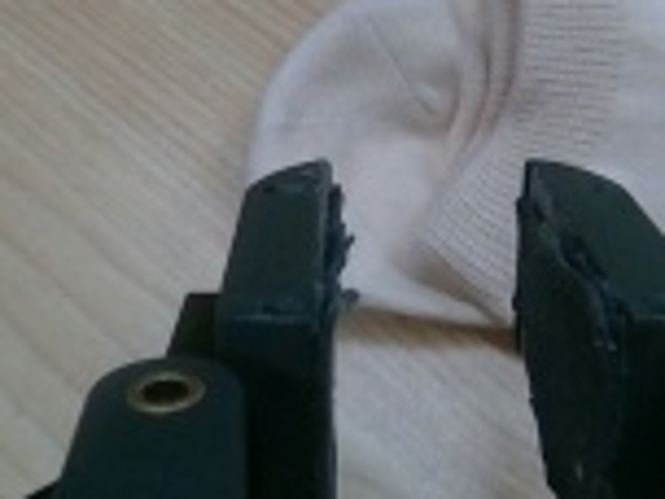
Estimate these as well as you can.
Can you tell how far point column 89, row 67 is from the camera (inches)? 7.1 inches.
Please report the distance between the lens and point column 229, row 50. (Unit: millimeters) 178 millimeters.
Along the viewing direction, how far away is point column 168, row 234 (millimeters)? 161 millimeters.
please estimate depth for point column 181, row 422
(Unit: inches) 2.7 inches.
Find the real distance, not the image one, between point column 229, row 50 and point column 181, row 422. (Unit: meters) 0.122 meters.
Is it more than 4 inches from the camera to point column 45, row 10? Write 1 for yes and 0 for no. 1
